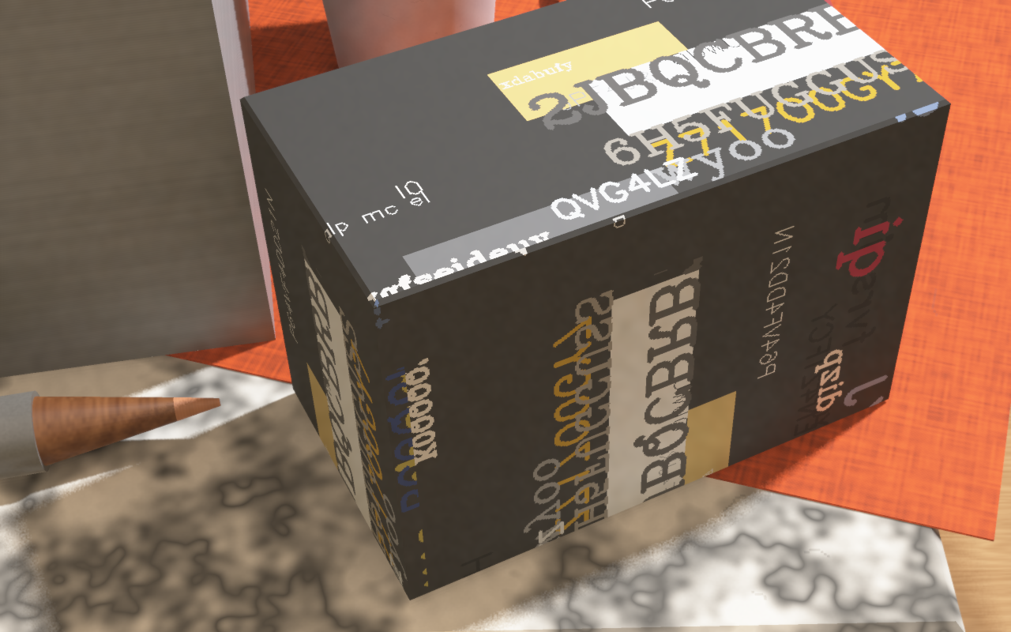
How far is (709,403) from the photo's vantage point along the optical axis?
1.038ft

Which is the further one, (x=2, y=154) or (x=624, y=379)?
(x=2, y=154)

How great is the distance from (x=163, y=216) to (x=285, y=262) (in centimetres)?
4.2

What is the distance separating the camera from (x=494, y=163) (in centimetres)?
28.0

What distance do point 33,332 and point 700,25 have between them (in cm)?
16.9

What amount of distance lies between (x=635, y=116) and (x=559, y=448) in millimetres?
67

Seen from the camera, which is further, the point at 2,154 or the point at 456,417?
the point at 2,154

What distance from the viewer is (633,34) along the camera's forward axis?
0.309 m

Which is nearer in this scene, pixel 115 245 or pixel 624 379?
pixel 624 379

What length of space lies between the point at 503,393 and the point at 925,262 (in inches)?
5.79

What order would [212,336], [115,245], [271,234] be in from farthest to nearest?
[212,336], [115,245], [271,234]

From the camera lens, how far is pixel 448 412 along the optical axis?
11.02 inches

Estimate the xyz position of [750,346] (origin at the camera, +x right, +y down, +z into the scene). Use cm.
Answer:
(5.0, 0.6, 31.0)

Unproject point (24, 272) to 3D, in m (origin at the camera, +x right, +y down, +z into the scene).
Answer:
(-0.108, -0.010, 0.342)

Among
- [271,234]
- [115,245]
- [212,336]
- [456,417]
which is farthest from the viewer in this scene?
[212,336]

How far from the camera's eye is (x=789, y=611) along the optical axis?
0.309 meters

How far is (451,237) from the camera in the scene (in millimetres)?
266

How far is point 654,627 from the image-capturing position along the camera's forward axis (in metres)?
0.307

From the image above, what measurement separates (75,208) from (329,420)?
7.3 centimetres

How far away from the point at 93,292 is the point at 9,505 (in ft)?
0.169

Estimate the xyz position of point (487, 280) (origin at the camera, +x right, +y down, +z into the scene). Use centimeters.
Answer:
(-0.3, -0.6, 26.3)

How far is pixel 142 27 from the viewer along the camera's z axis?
0.305m

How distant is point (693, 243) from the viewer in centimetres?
28.2
